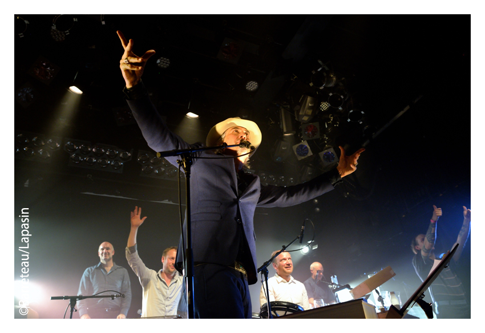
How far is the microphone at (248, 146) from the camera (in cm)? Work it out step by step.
Opposite edges: (239, 142), (255, 148)
True span across the line of sight ≈ 11.1 cm
Span in the image = √((255 − 239)² + (148 − 142)²) = 17 px
Focal length ≈ 310 px
Depth = focal length × true span / span in the image = 310 × 11.1 / 17 = 202.4 cm
